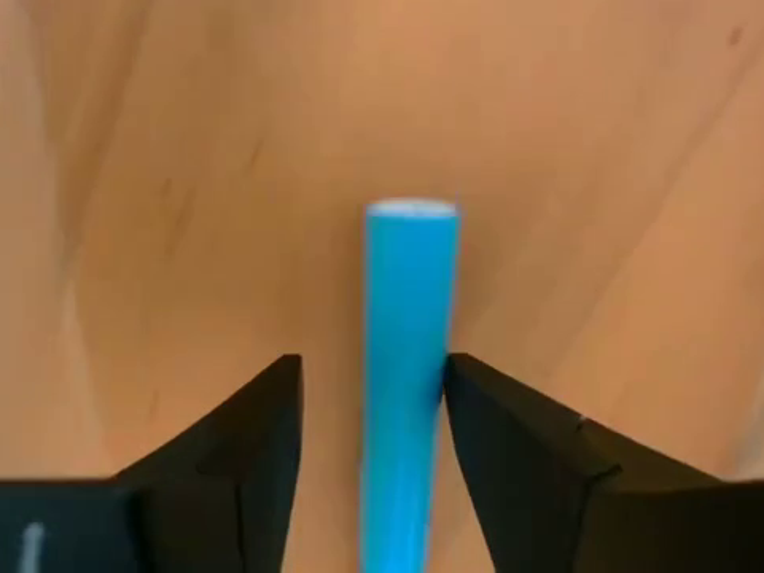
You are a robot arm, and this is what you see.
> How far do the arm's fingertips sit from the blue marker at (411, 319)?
0.7in
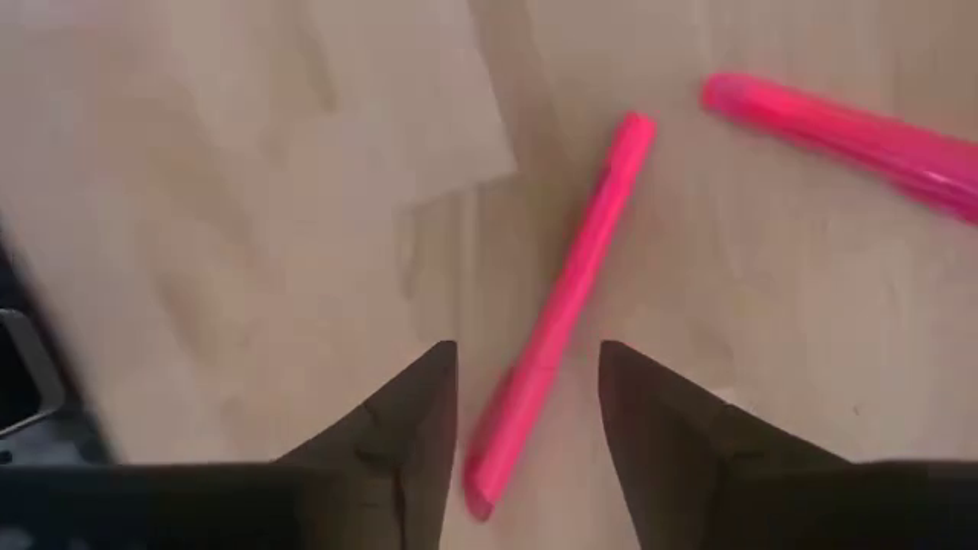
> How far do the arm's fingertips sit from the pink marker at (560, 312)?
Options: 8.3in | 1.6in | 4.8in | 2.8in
1.6in
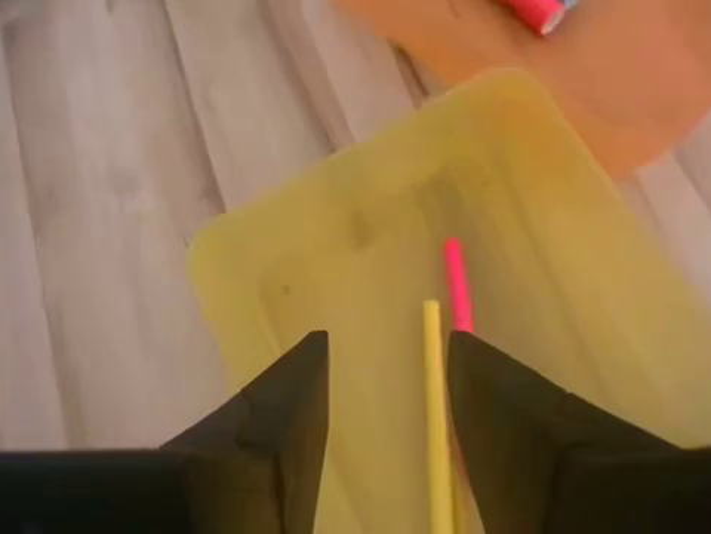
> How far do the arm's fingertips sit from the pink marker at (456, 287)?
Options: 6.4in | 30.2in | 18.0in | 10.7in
6.4in
